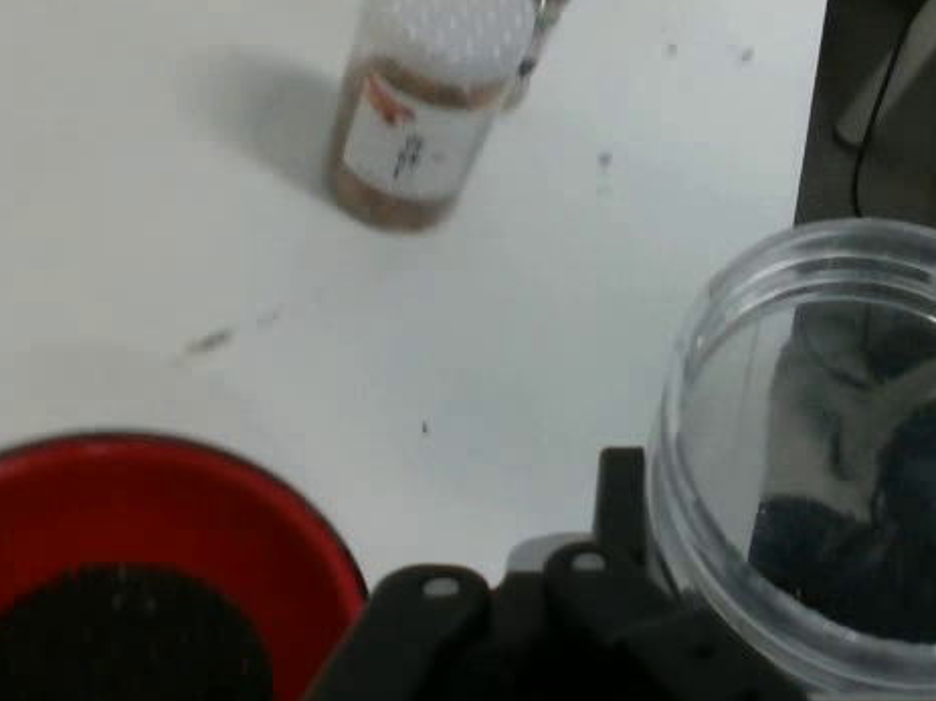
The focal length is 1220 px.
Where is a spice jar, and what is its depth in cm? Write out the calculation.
Pixel: (447, 23)
Opposite edges: (351, 62), (498, 106)
Size in the image = √((498 - 351)² + (106 - 62)²) = 153 px
True size ≈ 5.8 cm
Depth = focal length × true size / size in the image = 1220 × 5.8 / 153 = 46.2 cm
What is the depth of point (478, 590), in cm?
13.9
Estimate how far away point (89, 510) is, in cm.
40.3
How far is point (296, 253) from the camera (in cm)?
51.8
